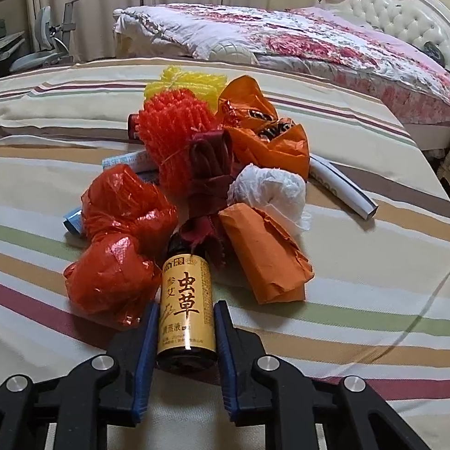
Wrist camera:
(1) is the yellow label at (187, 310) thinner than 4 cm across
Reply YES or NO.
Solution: YES
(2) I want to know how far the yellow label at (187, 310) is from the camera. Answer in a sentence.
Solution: The yellow label at (187, 310) sits about 10.3 cm away.
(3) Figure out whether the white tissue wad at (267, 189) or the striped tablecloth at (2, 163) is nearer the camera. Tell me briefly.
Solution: the white tissue wad
